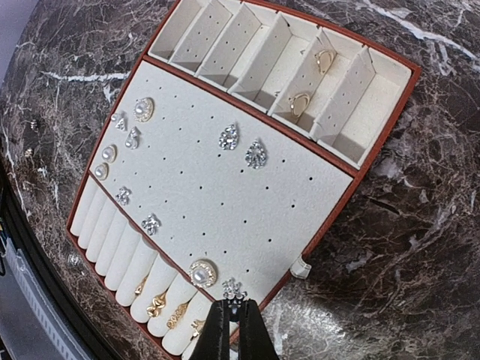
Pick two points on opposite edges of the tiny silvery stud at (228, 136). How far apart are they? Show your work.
Actual size ≈ 1.1 cm
Opposite edges: (228, 126), (228, 149)
Size in pixels = 149 - 126 = 23 px
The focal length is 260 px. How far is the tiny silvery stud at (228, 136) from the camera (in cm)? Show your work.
Depth = focal length · actual size / size in pixels = 260 · 1.1 / 23 = 12.4 cm
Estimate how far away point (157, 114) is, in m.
0.142
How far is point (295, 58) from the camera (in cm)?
12.8
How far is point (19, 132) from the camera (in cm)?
29.4
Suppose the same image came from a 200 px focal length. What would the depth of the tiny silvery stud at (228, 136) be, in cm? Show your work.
Depth = focal length · actual size / size in pixels = 200 · 1.1 / 23 = 9.6 cm
